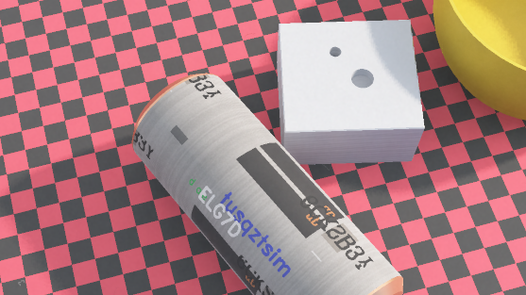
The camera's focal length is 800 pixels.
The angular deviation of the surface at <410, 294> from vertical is 90 degrees.
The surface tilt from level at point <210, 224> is 67 degrees.
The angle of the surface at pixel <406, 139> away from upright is 0 degrees.
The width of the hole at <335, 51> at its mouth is 0.2 in.
